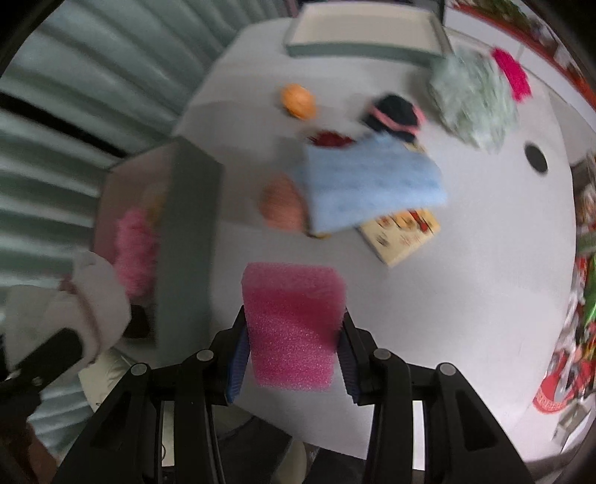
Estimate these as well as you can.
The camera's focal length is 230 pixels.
Pixel x=266, y=238 closer than 4.5 inches to the lens?
Answer:
No.
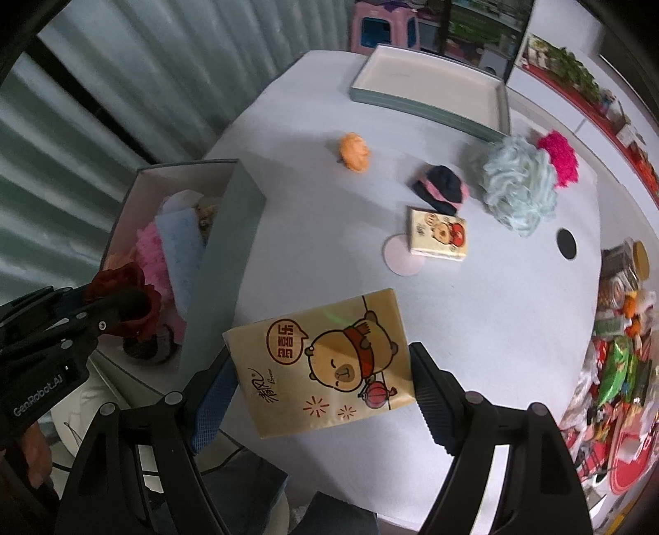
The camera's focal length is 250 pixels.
Pixel x=400, y=415 closer than 20 inches to the lens?
Answer:
Yes.
